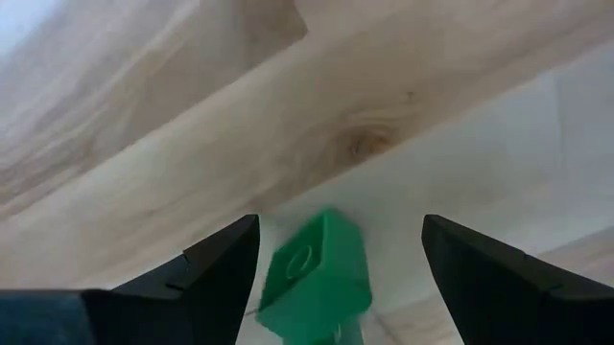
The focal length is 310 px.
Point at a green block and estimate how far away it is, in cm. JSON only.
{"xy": [318, 278], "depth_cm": 8.9}
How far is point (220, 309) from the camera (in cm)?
7.3
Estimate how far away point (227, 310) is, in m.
0.078
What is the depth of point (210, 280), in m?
0.067
